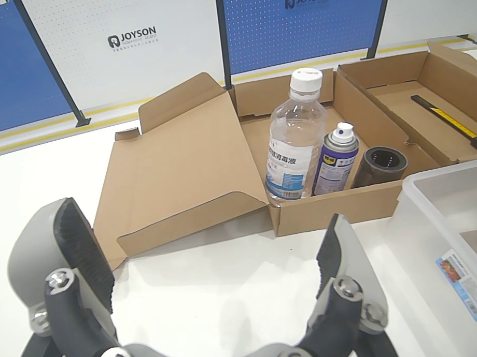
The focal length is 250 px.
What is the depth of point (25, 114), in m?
2.321
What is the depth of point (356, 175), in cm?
33.2
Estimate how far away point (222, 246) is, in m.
0.340
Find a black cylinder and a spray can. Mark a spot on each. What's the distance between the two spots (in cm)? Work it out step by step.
Black cylinder: pixel (382, 165), depth ≈ 31.7 cm
Spray can: pixel (341, 144), depth ≈ 29.4 cm
Offset in the image plane ≈ 7.1 cm
Depth offset = 31.7 - 29.4 = 2.3 cm
Total distance = sqrt(offset in the image plane^2 + depth offset^2) = sqrt(7.1^2 + 2.3^2) = 7.5 cm
